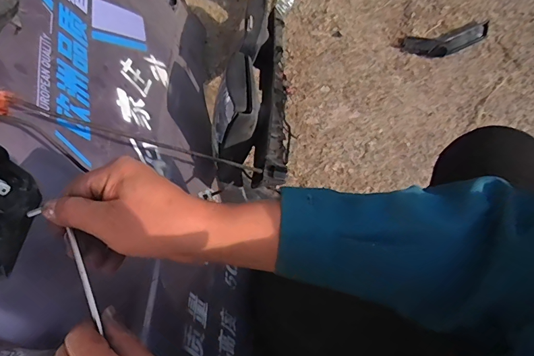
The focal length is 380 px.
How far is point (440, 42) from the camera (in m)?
1.103
